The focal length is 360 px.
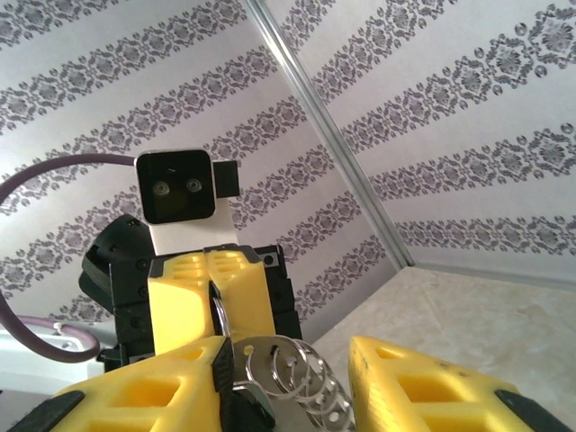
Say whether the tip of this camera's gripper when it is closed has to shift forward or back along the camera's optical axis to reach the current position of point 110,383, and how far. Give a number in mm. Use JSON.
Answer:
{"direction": "back", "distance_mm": 26}

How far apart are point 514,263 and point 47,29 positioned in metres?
1.00

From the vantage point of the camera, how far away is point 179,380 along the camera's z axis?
6.9cm

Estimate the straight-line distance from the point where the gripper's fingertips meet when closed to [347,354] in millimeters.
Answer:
649

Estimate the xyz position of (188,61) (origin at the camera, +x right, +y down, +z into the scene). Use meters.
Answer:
(-0.221, -0.351, 0.781)

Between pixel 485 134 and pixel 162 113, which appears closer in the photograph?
pixel 485 134

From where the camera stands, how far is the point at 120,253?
0.26 m

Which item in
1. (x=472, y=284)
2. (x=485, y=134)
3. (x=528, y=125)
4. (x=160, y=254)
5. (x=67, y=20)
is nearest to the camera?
(x=160, y=254)

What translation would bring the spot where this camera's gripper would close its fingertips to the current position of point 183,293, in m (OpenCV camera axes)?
(-0.040, -0.008, 0.039)

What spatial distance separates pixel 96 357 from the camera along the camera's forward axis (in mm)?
284

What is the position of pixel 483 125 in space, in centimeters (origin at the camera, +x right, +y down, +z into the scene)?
(29.5, -14.2, 53.0)

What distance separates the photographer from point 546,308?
1.677 ft

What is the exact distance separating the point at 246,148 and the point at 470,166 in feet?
1.54

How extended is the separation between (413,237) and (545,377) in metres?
0.46

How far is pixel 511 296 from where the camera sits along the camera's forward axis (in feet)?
1.88

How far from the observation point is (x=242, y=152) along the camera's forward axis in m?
0.82

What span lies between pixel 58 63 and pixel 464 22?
0.73 meters

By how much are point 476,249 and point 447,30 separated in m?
0.41

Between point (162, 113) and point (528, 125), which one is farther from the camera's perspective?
point (162, 113)

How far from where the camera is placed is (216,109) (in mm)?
799

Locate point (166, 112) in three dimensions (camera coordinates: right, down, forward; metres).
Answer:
(-0.265, -0.232, 0.764)

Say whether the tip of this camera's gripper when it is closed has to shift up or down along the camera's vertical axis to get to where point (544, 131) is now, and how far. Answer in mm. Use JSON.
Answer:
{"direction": "up", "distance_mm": 151}

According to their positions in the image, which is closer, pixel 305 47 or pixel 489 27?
pixel 489 27

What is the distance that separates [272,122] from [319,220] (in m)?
0.26

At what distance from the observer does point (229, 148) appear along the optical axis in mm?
806

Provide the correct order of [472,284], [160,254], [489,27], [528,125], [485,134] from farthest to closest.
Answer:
[472,284], [485,134], [528,125], [489,27], [160,254]

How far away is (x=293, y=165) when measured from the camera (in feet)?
2.80
